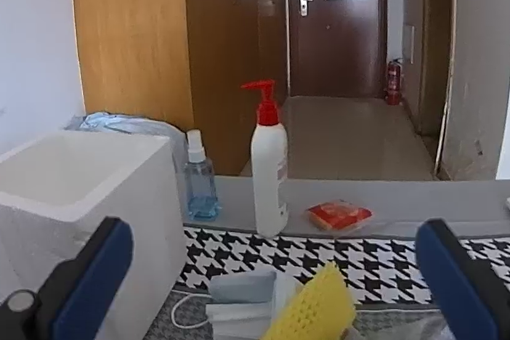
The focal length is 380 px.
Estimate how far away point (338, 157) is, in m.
2.533
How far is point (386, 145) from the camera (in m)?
2.715
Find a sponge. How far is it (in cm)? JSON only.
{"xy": [308, 326], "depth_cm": 26.7}
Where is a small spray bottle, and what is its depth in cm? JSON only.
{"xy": [200, 184], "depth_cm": 50.8}
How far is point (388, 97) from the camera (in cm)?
366.7
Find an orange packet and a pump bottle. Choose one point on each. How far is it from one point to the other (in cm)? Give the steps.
Orange packet: pixel (339, 214), depth ≈ 47.8 cm
Pump bottle: pixel (268, 172), depth ≈ 44.9 cm
Gap across the image ≈ 11.0 cm
Depth gap = 47.8 - 44.9 = 2.9 cm
Total distance = √(gap across the image² + depth gap²) = √(11.0² + 2.9²) = 11.4 cm
